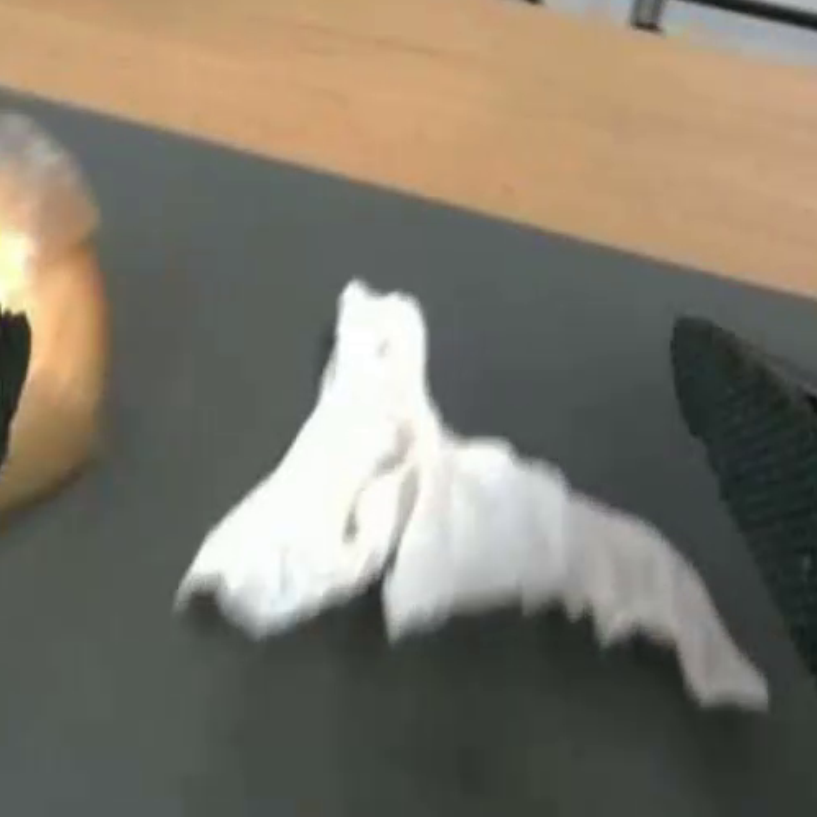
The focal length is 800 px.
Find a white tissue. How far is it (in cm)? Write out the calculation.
Position in the image: (485, 526)
Edge pixels: (291, 449), (757, 708)
Apparent size = sqrt((757 - 291)^2 + (708 - 449)^2) = 533 px
True size ≈ 12.4 cm
Distance from the camera = focal length * true size / apparent size = 800 * 12.4 / 533 = 18.6 cm
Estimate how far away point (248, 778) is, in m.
0.17
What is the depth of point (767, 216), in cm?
36.8
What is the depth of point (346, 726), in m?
0.18
